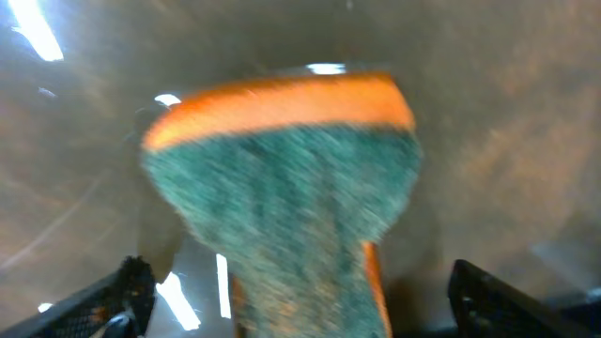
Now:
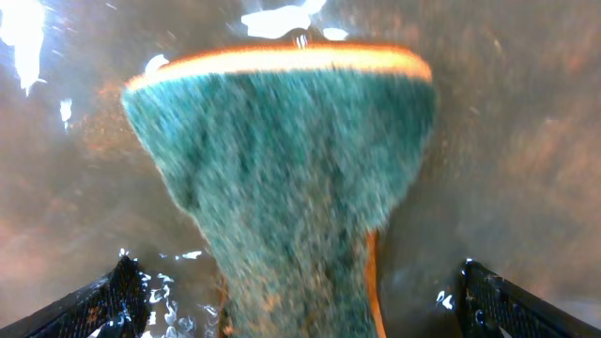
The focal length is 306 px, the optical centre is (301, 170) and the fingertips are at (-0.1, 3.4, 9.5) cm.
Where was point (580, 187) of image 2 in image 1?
[520, 189]
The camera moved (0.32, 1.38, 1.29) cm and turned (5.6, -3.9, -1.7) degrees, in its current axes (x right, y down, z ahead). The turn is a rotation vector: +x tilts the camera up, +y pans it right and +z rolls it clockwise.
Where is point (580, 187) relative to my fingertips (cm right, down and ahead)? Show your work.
In image 1: (520, 189)
Lens distortion: small
With the camera's turn undone = (520, 189) rotated by (-5.6, 3.9, 1.7) degrees = (555, 228)
Parallax in y = 228 − 187 = 41 px
Pixels from centre = 228 − 170 = 58 px
Depth = (focal length × move down − pixels from centre × move ahead) ÷ parallax = (306 × 1.38 − 58 × 1.29) ÷ 41 = (422.28 − 74.82) ÷ 41 = 347.46 ÷ 41 = 8.5 cm
Right of the camera = (x − centre x) × depth ÷ focal length = (580 − 301) × 8.5 ÷ 306 = 7.8 cm
Down from the camera = (y − centre y) × depth ÷ focal length = (187 − 170) × 8.5 ÷ 306 = 0.5 cm
Offset = (right, down, depth) − fingertips = (7.8, 0.5, 8.5) − (-0.1, 3.4, 9.5) = (7.9, -2.9, -1.0) cm
Is that point where the fingertips would close? no
